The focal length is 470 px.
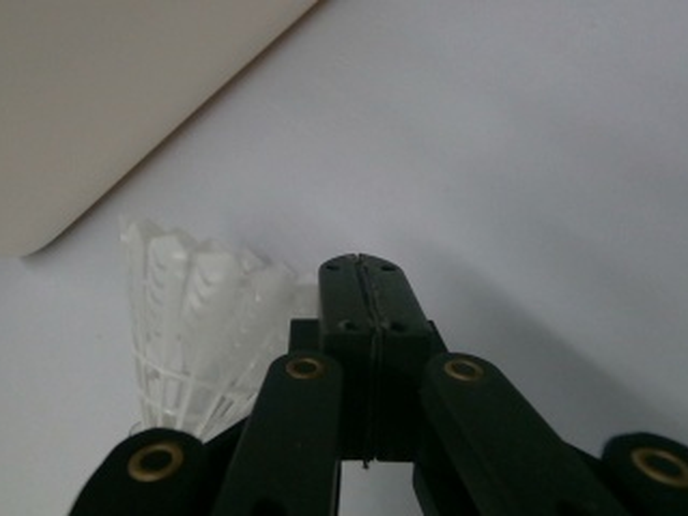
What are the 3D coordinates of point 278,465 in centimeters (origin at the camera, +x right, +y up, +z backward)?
(-0.8, -2.4, -5.3)

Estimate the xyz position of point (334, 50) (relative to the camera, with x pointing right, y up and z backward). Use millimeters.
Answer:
(-4, 88, -198)

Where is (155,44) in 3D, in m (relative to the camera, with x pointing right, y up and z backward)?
(-0.072, 0.081, -0.172)

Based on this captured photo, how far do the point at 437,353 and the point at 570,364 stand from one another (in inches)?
2.06

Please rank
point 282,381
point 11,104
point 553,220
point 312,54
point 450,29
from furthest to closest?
point 312,54, point 450,29, point 11,104, point 553,220, point 282,381

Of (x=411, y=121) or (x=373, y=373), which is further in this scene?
(x=411, y=121)

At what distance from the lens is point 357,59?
0.626ft

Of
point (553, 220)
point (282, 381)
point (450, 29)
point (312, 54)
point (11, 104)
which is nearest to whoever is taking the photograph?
point (282, 381)

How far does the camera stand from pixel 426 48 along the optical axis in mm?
179

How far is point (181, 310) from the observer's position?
160 mm

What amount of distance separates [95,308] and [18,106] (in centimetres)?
8.1

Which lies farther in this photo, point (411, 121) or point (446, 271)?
point (411, 121)

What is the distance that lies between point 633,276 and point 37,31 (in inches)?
7.53

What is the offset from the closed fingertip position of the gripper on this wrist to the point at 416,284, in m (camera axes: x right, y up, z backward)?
(0.021, -0.001, -0.027)

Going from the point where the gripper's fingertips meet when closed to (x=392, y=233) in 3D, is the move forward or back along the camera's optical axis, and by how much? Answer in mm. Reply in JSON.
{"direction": "forward", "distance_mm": 38}

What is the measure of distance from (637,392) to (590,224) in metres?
0.044

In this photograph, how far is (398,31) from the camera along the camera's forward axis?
18.9 centimetres

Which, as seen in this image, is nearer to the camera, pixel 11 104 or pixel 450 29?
pixel 11 104

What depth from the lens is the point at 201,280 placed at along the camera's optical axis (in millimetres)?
160

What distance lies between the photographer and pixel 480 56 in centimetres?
16.8

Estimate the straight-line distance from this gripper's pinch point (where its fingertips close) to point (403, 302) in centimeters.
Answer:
2.7

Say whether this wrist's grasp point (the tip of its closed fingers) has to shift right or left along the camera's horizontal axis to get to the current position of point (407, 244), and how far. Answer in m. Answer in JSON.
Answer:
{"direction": "right", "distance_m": 0.019}

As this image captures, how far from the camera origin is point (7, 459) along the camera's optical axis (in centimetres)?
16.8

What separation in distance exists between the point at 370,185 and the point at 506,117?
0.048m

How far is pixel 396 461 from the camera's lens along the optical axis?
8.1 centimetres

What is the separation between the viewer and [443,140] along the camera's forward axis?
15.9cm
